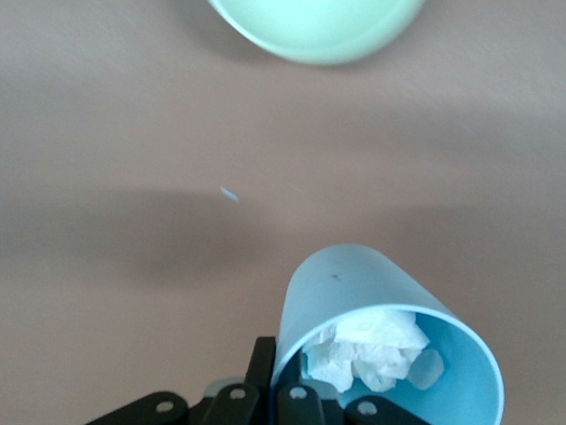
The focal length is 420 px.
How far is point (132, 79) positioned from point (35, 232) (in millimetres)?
135

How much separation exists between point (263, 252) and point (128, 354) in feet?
0.470

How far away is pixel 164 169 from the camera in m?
0.306

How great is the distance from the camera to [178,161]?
30.5 cm

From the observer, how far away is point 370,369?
174 millimetres

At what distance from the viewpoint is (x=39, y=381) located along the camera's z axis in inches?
13.91

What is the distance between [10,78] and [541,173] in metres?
0.390

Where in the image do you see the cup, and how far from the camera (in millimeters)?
[348, 291], 146 millimeters

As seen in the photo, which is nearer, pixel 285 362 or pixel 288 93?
pixel 285 362

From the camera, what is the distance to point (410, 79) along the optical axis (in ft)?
0.966

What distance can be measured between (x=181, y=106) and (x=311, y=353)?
0.645ft

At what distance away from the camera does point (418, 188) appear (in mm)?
319

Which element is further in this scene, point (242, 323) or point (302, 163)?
point (242, 323)

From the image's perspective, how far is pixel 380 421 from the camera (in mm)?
103

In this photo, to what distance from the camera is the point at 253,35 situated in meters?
0.234

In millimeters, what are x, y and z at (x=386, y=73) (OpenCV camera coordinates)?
(73, -98, 293)

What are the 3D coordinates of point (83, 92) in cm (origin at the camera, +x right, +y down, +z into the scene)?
(-13.4, -8.1, 28.8)
